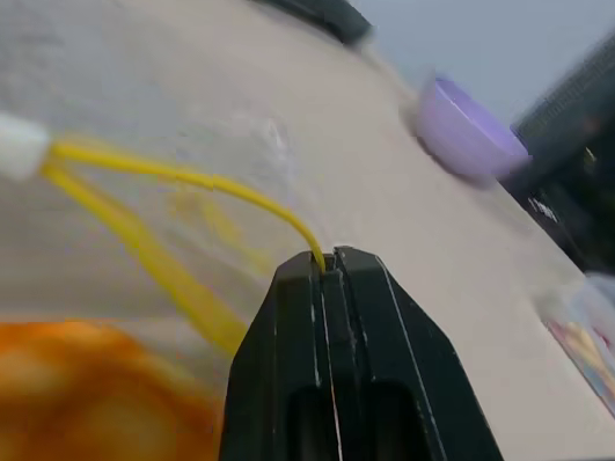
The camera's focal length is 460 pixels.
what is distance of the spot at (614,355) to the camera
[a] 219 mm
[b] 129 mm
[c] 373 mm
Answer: [c] 373 mm
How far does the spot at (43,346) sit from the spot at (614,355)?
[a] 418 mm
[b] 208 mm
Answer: [a] 418 mm
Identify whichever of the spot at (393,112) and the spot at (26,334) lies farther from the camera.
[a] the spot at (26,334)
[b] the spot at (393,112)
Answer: [b] the spot at (393,112)
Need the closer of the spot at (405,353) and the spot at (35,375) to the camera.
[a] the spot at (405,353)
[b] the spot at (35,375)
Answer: [a] the spot at (405,353)
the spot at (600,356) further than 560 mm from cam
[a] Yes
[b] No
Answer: [b] No
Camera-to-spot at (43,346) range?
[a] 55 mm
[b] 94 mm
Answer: [b] 94 mm
